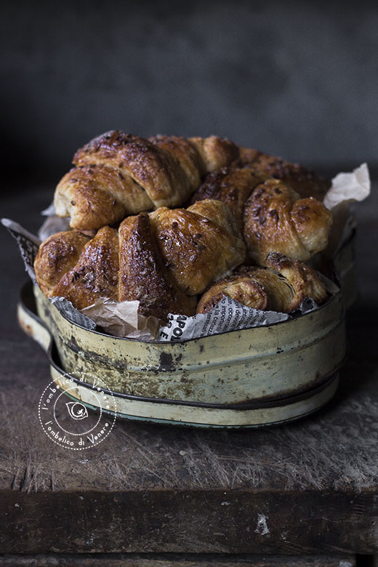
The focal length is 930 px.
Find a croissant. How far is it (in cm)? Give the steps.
Position in the image: (143, 259)
Edge pixels: (35, 276), (243, 244)
Apparent size = sqrt((243 - 35)**2 + (276 - 244)**2) = 210 px
True size ~ 13.2 cm
Distance from the camera = focal length * true size / apparent size = 930 * 13.2 / 210 = 58.5 cm
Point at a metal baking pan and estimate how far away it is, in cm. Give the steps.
Position in the image: (204, 363)
Edge pixels: (50, 366), (344, 358)
Apparent size = sqrt((344 - 50)**2 + (366 - 358)**2) = 294 px
True size ~ 18.2 cm
Distance from the camera = focal length * true size / apparent size = 930 * 18.2 / 294 = 57.6 cm
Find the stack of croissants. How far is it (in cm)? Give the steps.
Position in the image: (185, 227)
Edge pixels: (48, 238), (329, 229)
Apparent size = sqrt((329 - 48)**2 + (238 - 229)**2) = 281 px
True size ~ 18.6 cm
Distance from the camera = focal length * true size / apparent size = 930 * 18.6 / 281 = 61.6 cm
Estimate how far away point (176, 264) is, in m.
0.582
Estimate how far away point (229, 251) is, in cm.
59.4
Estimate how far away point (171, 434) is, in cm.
60.4
